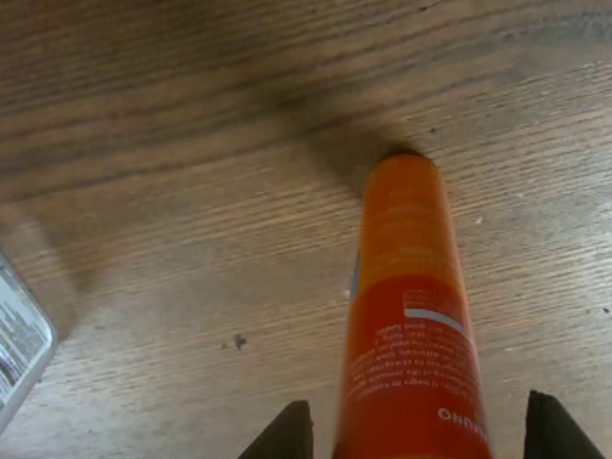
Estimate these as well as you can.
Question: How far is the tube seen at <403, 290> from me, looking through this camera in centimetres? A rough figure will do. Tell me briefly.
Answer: The tube seen at <403, 290> has a depth from the camera of 11 centimetres.

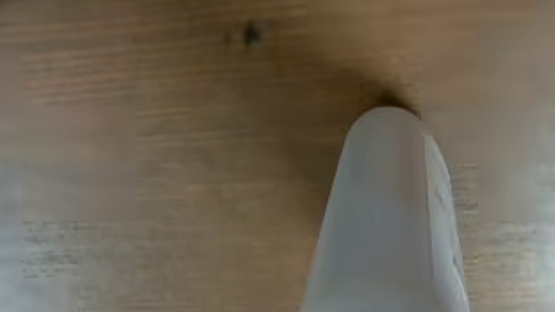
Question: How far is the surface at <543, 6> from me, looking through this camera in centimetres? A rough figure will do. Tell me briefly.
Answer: The surface at <543, 6> has a depth from the camera of 14 centimetres.

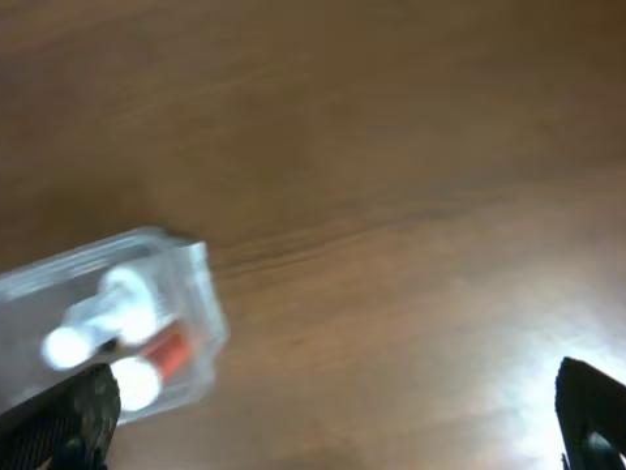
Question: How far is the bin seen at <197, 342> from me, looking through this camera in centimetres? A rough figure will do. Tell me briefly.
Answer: The bin seen at <197, 342> has a depth from the camera of 36 centimetres.

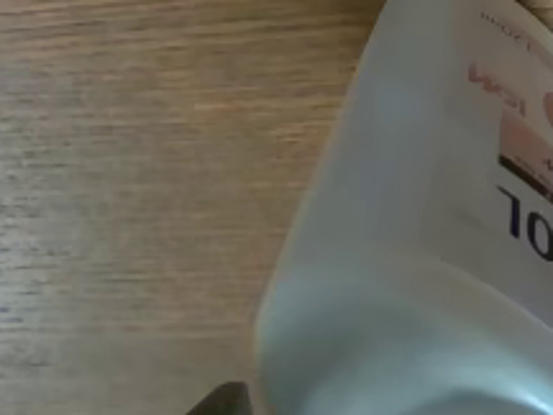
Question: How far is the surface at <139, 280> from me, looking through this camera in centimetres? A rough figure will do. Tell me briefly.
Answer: The surface at <139, 280> has a depth from the camera of 21 centimetres.

